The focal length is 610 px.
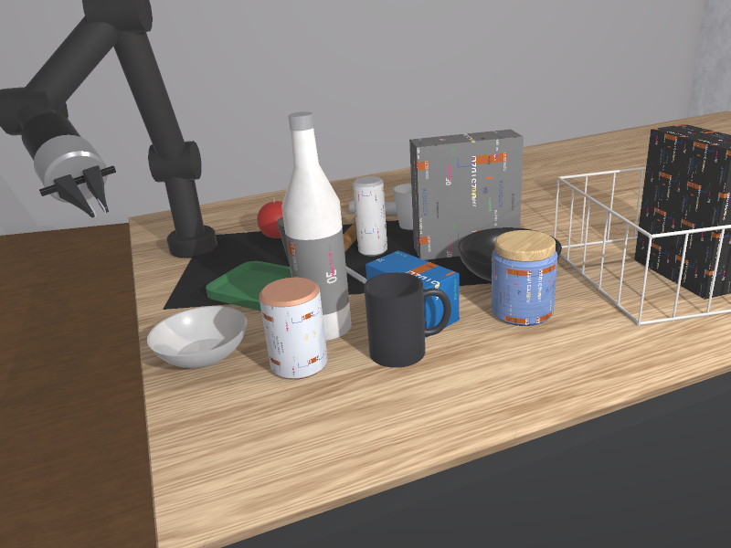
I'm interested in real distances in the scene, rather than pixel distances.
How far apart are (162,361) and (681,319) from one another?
0.701m

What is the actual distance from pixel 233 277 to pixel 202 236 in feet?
0.505

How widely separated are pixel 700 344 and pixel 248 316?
0.617m

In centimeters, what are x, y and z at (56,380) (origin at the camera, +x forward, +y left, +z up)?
(222.8, 113.1, -38.9)

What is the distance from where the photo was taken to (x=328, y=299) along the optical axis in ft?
2.677

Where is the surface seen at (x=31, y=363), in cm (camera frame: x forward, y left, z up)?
(234.5, 128.5, -34.6)

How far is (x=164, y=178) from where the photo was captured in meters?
1.094

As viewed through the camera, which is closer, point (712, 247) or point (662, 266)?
point (712, 247)

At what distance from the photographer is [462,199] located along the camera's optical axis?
3.339 ft

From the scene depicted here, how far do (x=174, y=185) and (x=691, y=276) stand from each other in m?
0.861

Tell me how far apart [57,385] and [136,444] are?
1.755ft

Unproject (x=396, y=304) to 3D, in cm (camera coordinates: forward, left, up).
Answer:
(73.0, -3.7, -3.7)

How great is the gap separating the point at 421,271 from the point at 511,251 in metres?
0.125

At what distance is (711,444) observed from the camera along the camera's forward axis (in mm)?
527

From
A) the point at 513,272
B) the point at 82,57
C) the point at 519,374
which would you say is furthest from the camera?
the point at 82,57

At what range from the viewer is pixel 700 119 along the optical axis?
1854 mm

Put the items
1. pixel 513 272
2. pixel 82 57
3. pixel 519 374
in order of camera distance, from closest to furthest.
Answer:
1. pixel 519 374
2. pixel 513 272
3. pixel 82 57

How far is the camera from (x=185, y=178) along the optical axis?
3.602 feet

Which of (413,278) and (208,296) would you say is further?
(208,296)

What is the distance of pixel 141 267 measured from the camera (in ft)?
3.685

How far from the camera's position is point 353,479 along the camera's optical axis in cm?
59.9

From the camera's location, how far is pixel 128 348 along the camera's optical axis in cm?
239.8
